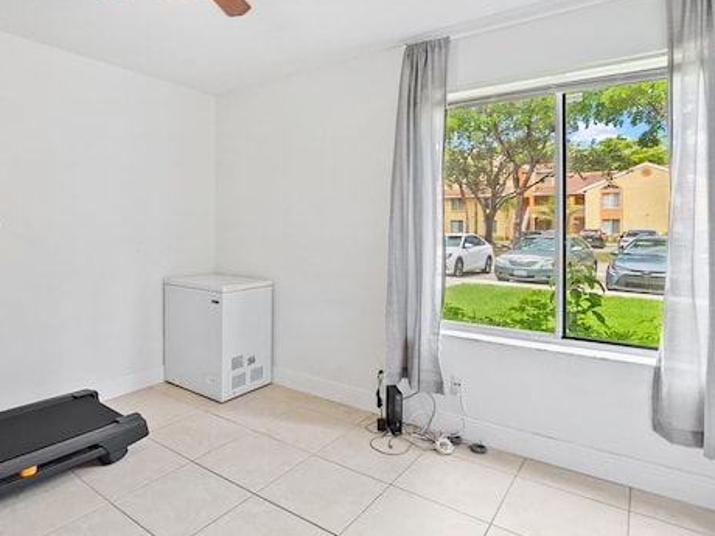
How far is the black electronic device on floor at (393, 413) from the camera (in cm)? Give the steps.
Endpoints: (394, 384), (394, 435)
Physical size ≈ 31.8 cm
Size in pixels = 435 − 384 = 51 px
Focal length ≈ 450 px
Depth = focal length × physical size ÷ size in pixels = 450 × 31.8 ÷ 51 = 280.6 cm
